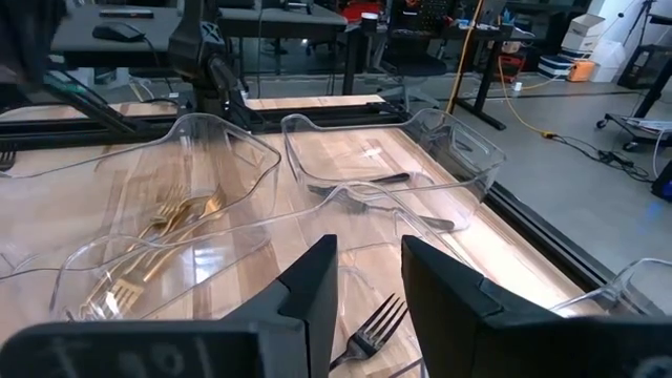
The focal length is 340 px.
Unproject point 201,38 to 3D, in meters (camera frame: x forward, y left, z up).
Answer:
(0.495, 0.207, 0.220)

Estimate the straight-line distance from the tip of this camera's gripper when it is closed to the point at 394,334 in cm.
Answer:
24.1

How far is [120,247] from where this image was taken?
1.224 ft

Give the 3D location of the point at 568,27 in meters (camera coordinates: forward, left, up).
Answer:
(4.827, -3.238, 2.300)

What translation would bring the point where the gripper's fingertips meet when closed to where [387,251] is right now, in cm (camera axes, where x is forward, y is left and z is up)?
(29.6, -4.4, -5.6)

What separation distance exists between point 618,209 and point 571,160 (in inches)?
25.50

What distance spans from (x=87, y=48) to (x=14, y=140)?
0.42 metres

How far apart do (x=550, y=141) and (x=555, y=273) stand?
3.10 m

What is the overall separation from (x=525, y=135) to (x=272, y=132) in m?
3.01

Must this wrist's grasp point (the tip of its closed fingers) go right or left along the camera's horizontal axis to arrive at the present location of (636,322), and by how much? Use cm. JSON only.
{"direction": "right", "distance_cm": 2.0}

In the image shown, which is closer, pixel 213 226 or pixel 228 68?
pixel 213 226

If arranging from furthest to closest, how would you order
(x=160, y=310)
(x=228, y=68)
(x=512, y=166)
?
(x=512, y=166) > (x=228, y=68) > (x=160, y=310)

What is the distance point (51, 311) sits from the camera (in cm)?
30.2

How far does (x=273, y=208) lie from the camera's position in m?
0.46

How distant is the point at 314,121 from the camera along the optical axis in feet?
2.25

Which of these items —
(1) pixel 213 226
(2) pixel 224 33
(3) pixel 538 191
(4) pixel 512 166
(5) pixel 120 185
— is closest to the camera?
(1) pixel 213 226

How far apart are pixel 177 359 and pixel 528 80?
5.44m

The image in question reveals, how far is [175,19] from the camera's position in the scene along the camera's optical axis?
107.4 centimetres

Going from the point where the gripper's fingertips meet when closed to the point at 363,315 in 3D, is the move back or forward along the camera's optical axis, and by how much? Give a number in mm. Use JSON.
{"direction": "forward", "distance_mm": 220}

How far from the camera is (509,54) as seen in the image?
4212 millimetres

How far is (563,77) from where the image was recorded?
4712mm

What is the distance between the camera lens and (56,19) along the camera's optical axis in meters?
0.32

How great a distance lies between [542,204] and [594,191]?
1.739ft

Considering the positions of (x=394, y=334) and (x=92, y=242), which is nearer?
(x=394, y=334)

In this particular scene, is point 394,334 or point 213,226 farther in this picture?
point 213,226

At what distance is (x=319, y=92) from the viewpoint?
329.2 centimetres

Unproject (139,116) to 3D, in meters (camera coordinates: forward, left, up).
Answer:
(0.616, 0.370, 0.132)
